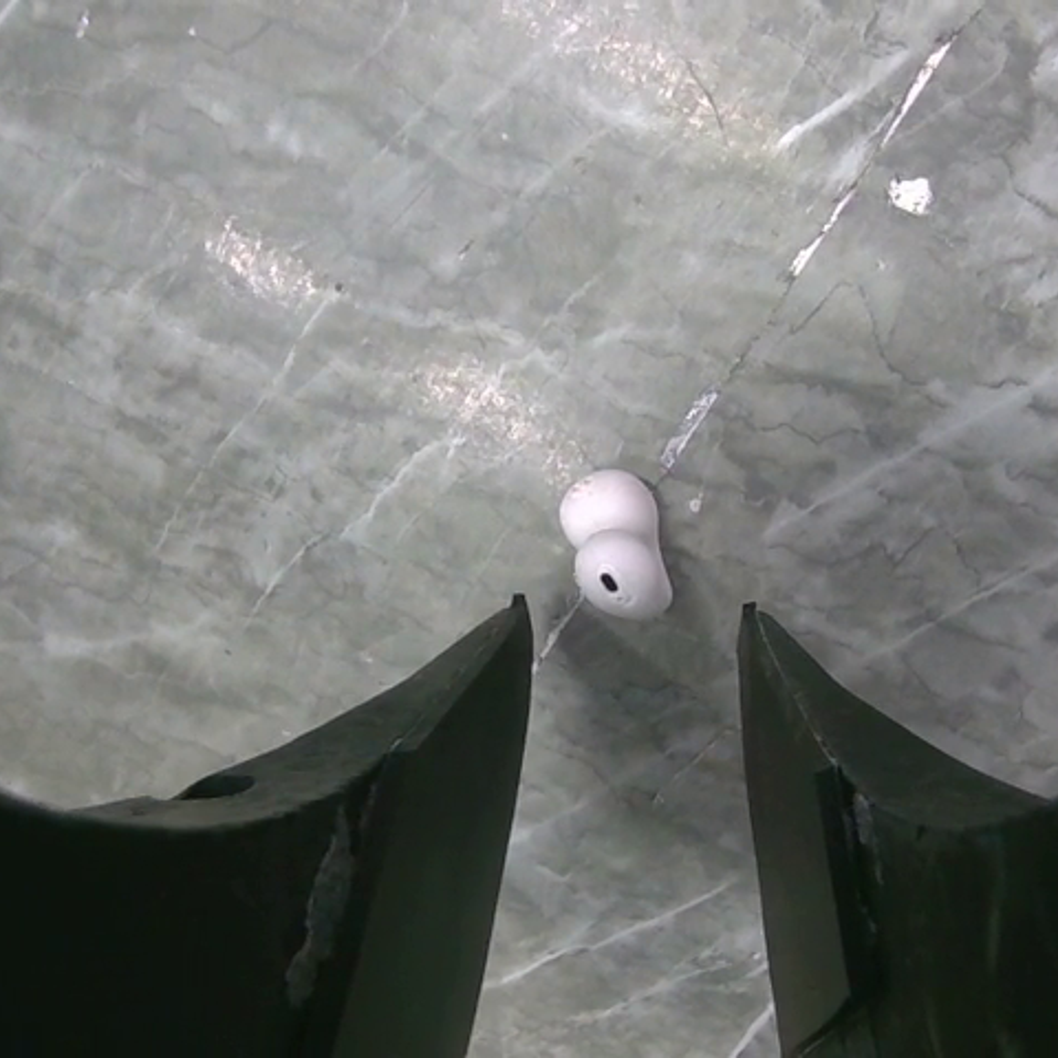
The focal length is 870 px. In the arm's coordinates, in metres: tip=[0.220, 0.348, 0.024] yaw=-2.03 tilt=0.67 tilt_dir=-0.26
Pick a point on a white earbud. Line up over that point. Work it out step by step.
White earbud: pixel (609, 516)
Spot straight below the gripper: (642, 611)
Gap right in the picture ≈ -0.003 m
Gap up in the picture ≈ 0.021 m
Picture right, in the arm's axes = (cos(yaw), sin(yaw)) = (cos(-2.03), sin(-2.03)) = (-0.443, -0.896)
Picture up, in the arm's axes = (-sin(yaw), cos(yaw)) = (0.896, -0.443)
Move = gap right * picture right + gap up * picture up = -0.003 * (-0.443, -0.896) + 0.021 * (0.896, -0.443) = (0.020, -0.007) m
Goal = tip + move = (0.220, 0.348) + (0.020, -0.007) = (0.240, 0.341) m
Length of the move = sqrt(0.020^2 + (-0.007)^2) = 0.021 m
Lined up to begin with (within 0.02 m)? 0.021 >= 0.02, so no
